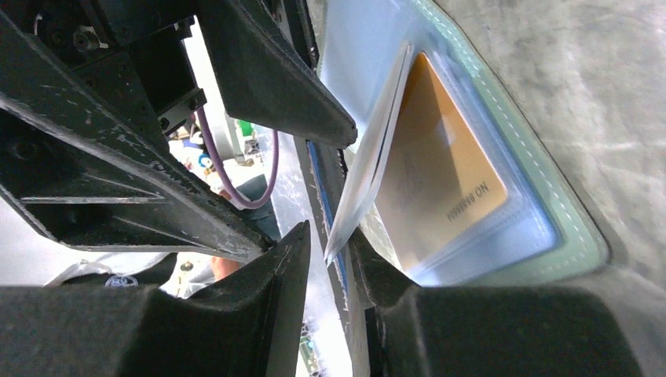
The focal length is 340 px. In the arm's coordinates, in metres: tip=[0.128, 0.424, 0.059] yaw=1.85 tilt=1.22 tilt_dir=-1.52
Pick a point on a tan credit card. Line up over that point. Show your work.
Tan credit card: pixel (442, 188)
Spot straight below the gripper: (394, 211)
Offset right in the image ≈ 0.029 m
Offset up in the image ≈ 0.034 m
Image right, in the arm's axes = (cos(yaw), sin(yaw)) = (cos(1.85), sin(1.85)) = (-0.276, 0.961)
Image up, in the arm's axes = (-sin(yaw), cos(yaw)) = (-0.961, -0.276)
Move = offset right × image right + offset up × image up = 0.029 × (-0.276, 0.961) + 0.034 × (-0.961, -0.276) = (-0.041, 0.018) m
Goal = tip + move = (0.128, 0.424) + (-0.041, 0.018) = (0.087, 0.442) m
Distance to move = √((-0.041)² + 0.018²) = 0.045 m
Lined up before moving (within 0.02 m)? 0.045 ≥ 0.02, so no
